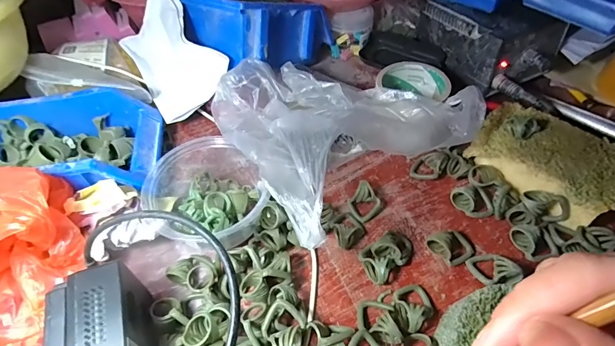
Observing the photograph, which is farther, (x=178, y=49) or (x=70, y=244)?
(x=178, y=49)

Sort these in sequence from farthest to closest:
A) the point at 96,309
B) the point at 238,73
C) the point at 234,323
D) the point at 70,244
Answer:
the point at 238,73, the point at 70,244, the point at 96,309, the point at 234,323

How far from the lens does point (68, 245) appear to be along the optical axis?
0.286 metres

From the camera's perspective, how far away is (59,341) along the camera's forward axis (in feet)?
0.731

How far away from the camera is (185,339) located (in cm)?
26.6

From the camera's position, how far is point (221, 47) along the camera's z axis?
0.409 m

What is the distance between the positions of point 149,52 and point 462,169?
411mm

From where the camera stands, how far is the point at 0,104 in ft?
1.242

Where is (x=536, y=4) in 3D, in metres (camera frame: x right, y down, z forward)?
(0.261, -0.191, 0.403)

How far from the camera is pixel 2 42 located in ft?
1.165

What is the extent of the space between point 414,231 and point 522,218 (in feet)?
0.348

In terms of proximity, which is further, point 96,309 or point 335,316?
point 335,316

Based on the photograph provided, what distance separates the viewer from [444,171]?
380 millimetres

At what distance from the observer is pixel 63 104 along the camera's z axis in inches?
15.03

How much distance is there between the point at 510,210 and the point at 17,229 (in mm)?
399

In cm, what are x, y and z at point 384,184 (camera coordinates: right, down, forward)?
(8.3, 1.2, 38.1)

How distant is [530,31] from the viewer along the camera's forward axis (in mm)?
415

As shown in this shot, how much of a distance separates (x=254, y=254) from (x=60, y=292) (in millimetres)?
140

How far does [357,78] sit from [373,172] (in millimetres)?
176

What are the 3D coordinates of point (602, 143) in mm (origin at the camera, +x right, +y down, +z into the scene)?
(291, -29, 349)

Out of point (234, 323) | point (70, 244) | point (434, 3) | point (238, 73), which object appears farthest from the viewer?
point (434, 3)

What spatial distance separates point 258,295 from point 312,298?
0.159 feet

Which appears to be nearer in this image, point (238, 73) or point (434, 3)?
point (238, 73)
